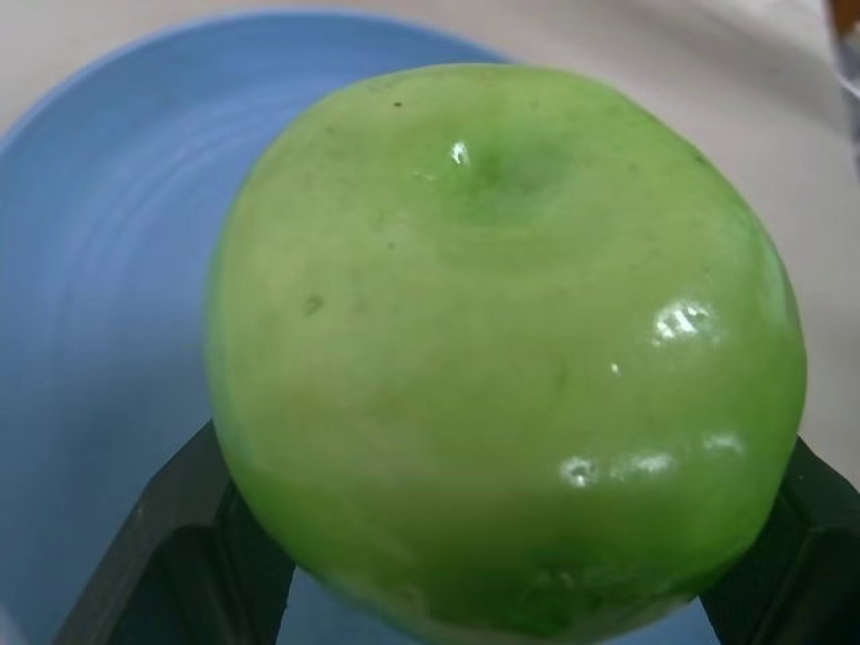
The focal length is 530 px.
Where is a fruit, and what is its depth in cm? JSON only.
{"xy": [504, 358], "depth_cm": 5.3}
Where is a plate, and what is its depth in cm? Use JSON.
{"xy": [93, 294], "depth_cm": 11.8}
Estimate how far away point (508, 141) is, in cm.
6.3
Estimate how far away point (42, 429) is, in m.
0.101
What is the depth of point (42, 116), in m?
0.120
